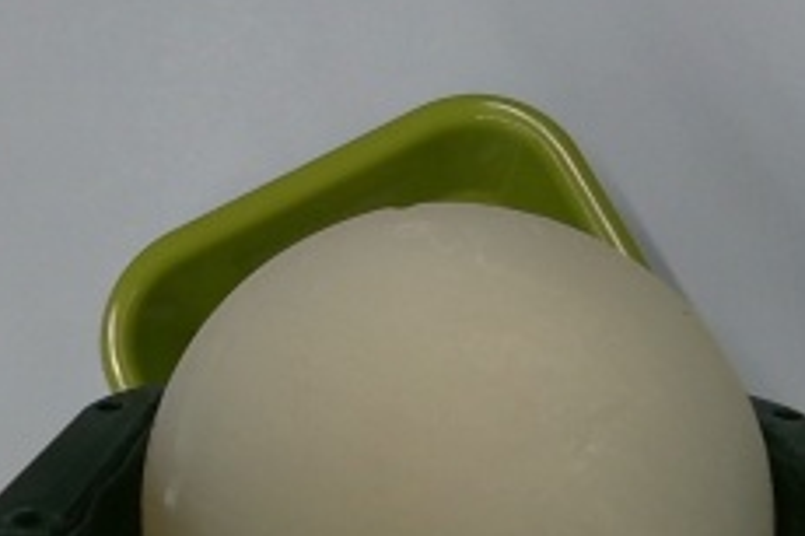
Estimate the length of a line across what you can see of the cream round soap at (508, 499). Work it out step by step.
True span ≈ 6.3 cm
Edges: (145, 499), (768, 499)
Span in pixels = 768 - 145 = 623 px
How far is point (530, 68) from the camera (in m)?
0.18
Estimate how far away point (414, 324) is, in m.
0.07
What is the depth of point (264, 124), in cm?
18.3
